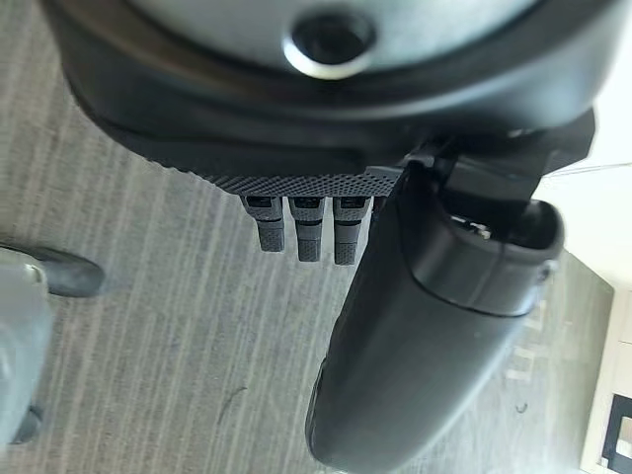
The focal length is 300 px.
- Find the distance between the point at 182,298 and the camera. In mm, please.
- Maybe 538 millimeters.
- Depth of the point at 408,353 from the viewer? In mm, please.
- It's roughly 66 millimeters from the lens.
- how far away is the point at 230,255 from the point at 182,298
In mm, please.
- It comes to 114 millimeters.
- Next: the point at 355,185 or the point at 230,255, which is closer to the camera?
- The point at 355,185 is closer to the camera.
